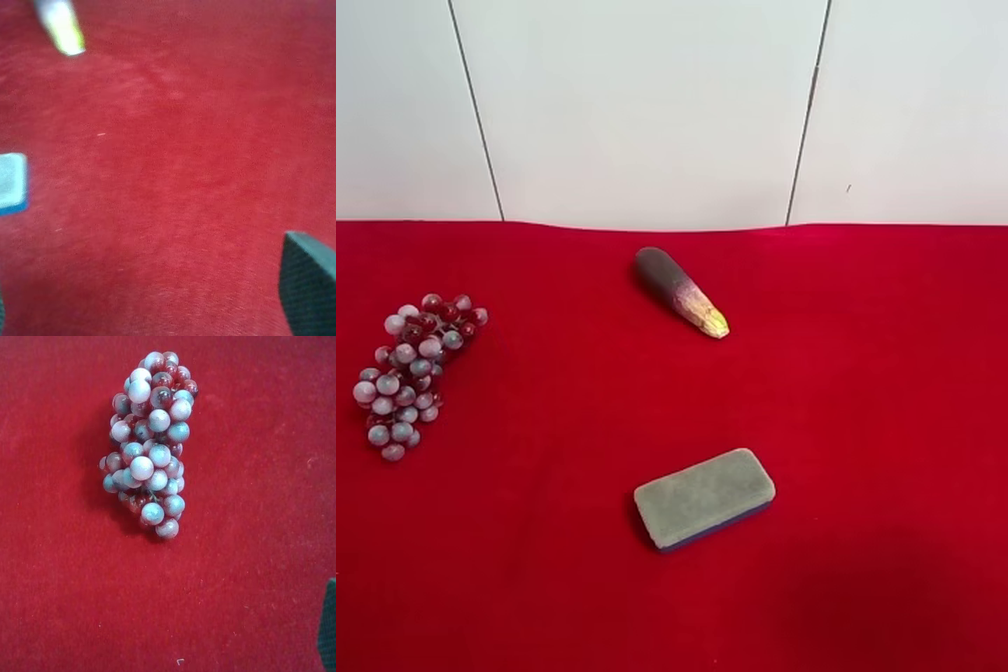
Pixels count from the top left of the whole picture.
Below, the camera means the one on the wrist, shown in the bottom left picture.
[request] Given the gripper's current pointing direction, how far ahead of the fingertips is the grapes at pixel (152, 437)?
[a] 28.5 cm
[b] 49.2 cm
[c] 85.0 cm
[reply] [a]
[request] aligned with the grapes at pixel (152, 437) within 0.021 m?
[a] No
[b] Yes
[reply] [a]
